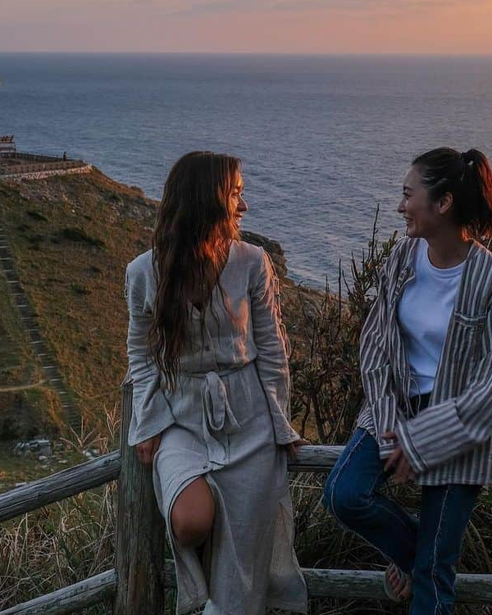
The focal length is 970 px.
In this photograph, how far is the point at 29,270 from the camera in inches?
1942

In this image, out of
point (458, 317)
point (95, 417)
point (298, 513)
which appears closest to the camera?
point (458, 317)

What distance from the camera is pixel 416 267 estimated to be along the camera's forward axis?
338 cm

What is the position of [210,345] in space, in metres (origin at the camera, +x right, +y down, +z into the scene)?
(-0.12, 0.13, 3.35)

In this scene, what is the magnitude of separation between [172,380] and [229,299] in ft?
1.13

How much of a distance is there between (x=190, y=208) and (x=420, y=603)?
152 cm

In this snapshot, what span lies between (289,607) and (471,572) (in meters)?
0.91

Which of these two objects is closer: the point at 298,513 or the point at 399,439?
the point at 399,439

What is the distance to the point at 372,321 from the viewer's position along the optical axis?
11.3 feet

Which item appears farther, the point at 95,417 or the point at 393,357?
the point at 95,417

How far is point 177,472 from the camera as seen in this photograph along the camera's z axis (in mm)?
3291

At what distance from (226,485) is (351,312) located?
171 cm

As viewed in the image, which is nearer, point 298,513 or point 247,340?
point 247,340

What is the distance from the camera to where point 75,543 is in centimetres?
463

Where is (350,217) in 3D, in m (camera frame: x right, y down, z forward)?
(6.56, -5.66, 60.91)

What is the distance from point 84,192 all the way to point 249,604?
188 ft

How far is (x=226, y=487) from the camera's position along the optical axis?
334cm

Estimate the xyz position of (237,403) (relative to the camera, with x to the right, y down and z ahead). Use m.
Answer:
(-0.03, 0.34, 3.38)

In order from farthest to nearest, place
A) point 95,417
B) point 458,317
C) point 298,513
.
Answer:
point 95,417, point 298,513, point 458,317

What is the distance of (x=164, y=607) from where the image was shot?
3.80m

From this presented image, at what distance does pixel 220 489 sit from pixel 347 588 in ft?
2.56

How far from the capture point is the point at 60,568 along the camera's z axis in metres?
4.45

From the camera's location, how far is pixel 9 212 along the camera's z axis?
5402 cm
